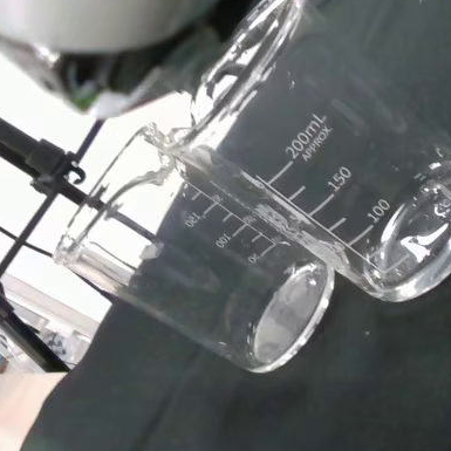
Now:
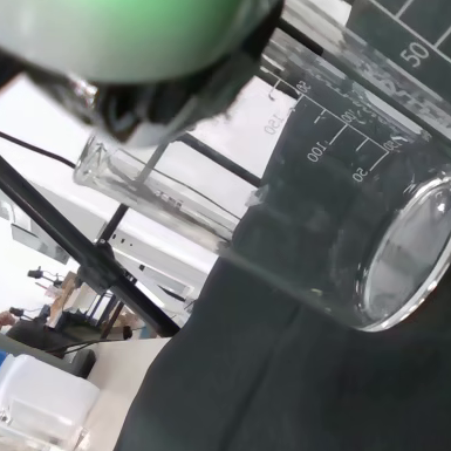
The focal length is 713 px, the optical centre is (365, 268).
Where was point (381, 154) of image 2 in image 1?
[269, 245]
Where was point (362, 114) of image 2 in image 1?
[258, 219]
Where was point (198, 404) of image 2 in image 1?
[103, 430]
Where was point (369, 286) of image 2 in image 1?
[257, 339]
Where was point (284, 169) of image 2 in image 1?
[199, 254]
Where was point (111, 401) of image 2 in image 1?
out of view
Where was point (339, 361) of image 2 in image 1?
[233, 393]
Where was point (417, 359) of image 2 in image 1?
[291, 391]
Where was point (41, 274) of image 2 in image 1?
out of view
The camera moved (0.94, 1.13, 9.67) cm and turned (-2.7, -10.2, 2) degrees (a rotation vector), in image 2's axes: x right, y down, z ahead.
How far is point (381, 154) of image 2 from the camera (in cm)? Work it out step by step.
In image 1: (269, 245)
Lens distortion: small
Without the rotation = (269, 245) rotated by (2.7, 10.2, -2) degrees = (395, 213)
Parallax in y = 213 - 154 = 59 px
Pixels from centre = 213 - 268 = -55 px
Depth = (focal length * move down - pixels from centre * move ahead) / parallax = (713 * 1.13 - (-55) * 9.67) / 59 = (805.69 - (-531.85)) / 59 = 1337.54 / 59 = 22.7 cm
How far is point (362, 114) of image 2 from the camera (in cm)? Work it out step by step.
In image 1: (258, 219)
Lens distortion: small
Without the rotation = (258, 219) rotated by (2.7, 10.2, -2) degrees = (383, 187)
Parallax in y = 187 - 114 = 73 px
Pixels from centre = 187 - 268 = -81 px
Depth = (focal length * move down - pixels from centre * move ahead) / parallax = (713 * 1.13 - (-81) * 9.67) / 73 = (805.69 - (-783.27)) / 73 = 1588.96 / 73 = 21.8 cm
